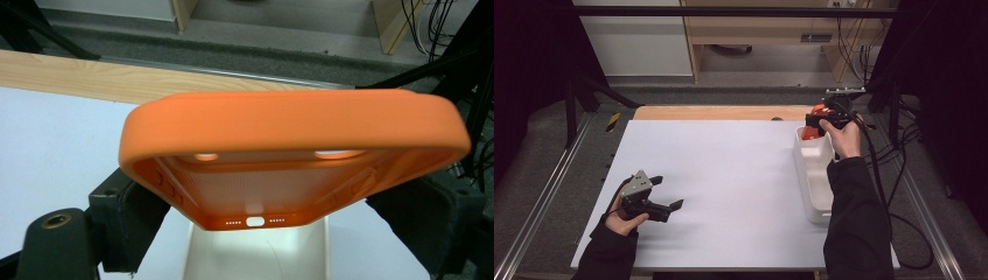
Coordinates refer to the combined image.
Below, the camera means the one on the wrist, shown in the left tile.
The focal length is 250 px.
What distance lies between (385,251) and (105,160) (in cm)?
33.2

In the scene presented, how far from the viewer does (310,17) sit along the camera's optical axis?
158.1cm

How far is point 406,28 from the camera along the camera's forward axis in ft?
4.033

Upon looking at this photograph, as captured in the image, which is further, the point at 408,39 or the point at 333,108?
the point at 408,39

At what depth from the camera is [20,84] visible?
408 millimetres

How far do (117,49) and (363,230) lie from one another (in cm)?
156.8

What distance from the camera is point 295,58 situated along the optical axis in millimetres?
1388

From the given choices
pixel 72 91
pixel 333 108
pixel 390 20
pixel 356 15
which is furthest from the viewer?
pixel 356 15

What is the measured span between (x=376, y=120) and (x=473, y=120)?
125.2 cm

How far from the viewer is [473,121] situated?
3.167ft

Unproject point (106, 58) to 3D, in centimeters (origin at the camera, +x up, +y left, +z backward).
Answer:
(44.3, 76.9, -138.3)

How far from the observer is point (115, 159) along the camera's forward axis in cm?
31.2

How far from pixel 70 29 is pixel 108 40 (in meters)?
0.277

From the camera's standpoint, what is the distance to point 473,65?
0.978 metres

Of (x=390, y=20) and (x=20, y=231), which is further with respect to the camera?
(x=390, y=20)

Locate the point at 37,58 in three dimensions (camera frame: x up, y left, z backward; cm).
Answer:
(14.2, 36.8, -44.3)

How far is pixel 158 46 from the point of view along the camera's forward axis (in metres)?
1.443
